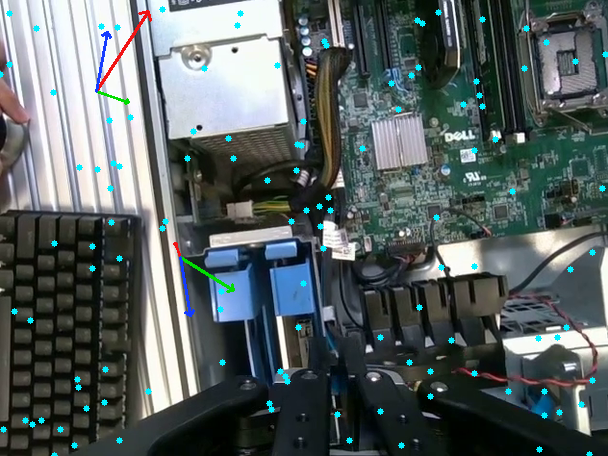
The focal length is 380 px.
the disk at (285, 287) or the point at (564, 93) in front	disk at (285, 287)
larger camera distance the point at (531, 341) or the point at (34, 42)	point at (34, 42)
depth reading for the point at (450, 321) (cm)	26
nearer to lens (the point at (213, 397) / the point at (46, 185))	point at (213, 397)
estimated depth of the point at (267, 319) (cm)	25
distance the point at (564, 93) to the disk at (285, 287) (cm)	31
